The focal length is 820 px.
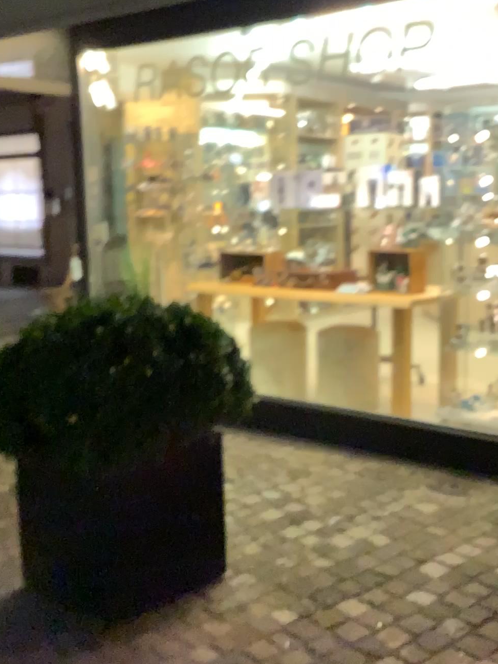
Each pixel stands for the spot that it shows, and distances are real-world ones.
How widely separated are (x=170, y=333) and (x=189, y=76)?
2.64 metres

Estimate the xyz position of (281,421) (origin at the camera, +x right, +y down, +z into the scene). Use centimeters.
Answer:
(18, 49, 458)

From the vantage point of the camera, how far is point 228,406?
2.67 m

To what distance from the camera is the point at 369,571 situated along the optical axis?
2.82 metres

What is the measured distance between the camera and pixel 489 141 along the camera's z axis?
4.46 meters

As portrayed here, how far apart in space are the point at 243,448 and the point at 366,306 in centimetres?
114

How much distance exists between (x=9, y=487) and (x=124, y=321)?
5.58 feet

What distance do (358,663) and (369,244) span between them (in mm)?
3010

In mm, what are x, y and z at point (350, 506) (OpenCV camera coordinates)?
(421, 717, 3430)

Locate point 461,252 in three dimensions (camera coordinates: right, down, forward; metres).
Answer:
(1.23, -0.46, 4.70)

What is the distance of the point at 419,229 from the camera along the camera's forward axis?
4841mm

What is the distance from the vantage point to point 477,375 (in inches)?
184

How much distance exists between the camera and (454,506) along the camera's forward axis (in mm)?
3349

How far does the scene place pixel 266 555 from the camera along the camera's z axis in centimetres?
301

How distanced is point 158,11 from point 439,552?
3.36m

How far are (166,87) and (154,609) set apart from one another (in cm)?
319

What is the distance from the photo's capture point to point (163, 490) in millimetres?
2676

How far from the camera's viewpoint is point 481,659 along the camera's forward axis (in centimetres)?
227
